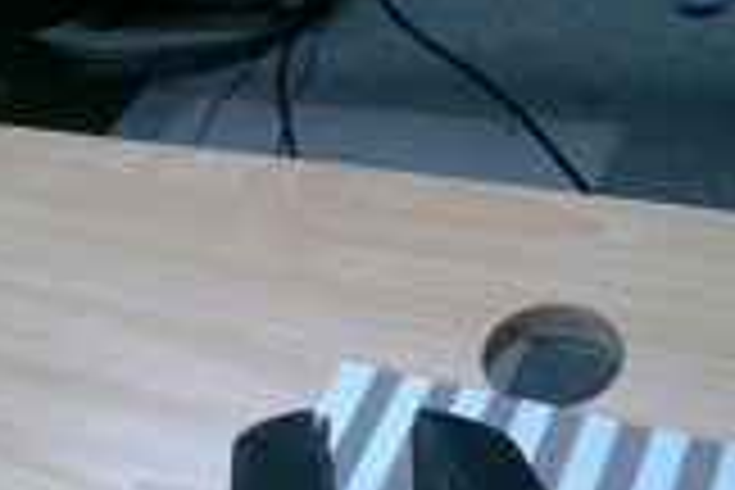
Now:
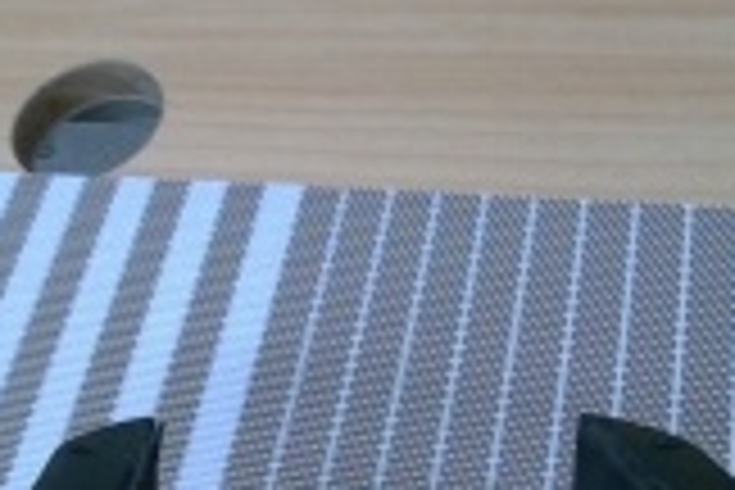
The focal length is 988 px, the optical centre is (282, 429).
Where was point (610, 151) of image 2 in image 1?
out of view
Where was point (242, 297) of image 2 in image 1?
out of view
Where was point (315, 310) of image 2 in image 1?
out of view
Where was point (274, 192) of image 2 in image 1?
out of view
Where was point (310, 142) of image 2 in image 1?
out of view
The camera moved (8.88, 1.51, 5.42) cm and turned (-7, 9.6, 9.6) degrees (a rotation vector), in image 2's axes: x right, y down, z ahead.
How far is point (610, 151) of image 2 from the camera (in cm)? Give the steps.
In image 1: out of view, so can't triangulate
Depth ≈ 26.2 cm
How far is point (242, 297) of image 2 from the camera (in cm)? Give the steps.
In image 1: out of view, so can't triangulate
Depth ≈ 26.4 cm
